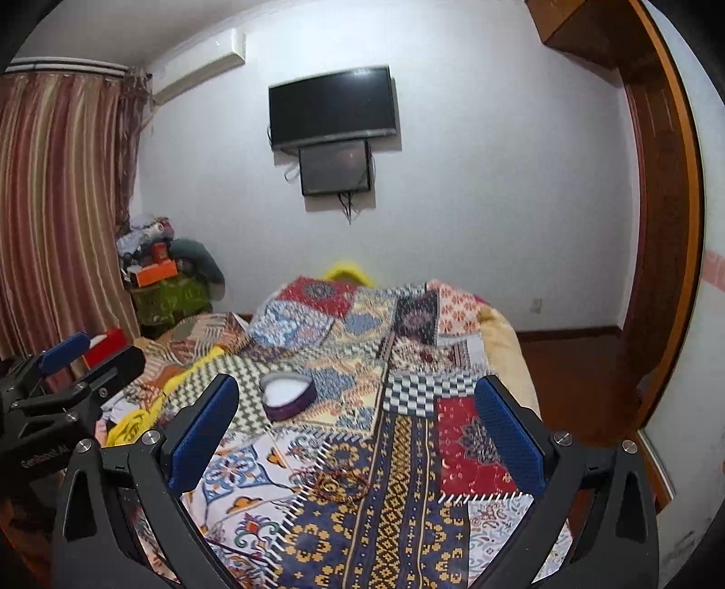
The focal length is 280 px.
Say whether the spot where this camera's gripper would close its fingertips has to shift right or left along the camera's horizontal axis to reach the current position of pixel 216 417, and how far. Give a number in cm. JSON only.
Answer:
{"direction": "left", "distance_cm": 5.3}

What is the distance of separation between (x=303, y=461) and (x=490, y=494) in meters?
0.24

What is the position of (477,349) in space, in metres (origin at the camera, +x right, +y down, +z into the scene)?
(0.319, 0.127, 0.661)

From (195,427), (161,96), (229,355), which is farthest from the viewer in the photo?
(161,96)

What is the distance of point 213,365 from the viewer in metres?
0.54

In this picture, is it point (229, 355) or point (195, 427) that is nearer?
point (195, 427)

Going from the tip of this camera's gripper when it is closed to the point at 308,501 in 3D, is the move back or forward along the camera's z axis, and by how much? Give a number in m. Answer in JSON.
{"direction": "forward", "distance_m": 0.104}

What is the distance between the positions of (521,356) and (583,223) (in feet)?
4.51

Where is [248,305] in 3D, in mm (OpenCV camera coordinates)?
(-743, 40, 1901)

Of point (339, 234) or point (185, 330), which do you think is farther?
point (339, 234)

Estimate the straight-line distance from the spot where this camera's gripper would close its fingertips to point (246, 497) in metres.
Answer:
0.23

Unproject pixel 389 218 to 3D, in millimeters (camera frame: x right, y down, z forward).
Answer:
(205, -459, 1540)

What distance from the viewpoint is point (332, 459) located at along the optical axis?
1.016 ft

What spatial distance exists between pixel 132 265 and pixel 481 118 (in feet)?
7.83

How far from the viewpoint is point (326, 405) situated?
0.41m

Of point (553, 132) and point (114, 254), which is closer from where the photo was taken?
point (553, 132)

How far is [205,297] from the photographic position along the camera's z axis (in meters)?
1.82

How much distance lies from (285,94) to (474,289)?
164.5cm

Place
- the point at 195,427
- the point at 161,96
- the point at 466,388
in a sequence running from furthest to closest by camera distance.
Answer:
1. the point at 161,96
2. the point at 466,388
3. the point at 195,427

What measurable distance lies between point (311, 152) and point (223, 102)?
2.798ft

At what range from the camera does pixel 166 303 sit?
1.47 metres

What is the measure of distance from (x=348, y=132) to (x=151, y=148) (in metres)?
1.69

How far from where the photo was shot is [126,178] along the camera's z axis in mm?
1531

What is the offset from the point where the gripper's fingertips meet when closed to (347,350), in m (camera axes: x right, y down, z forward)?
(-0.014, 0.076, 0.486)

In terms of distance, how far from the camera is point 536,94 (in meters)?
1.07

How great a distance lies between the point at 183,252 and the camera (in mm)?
1542

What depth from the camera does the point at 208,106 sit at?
144.6 centimetres
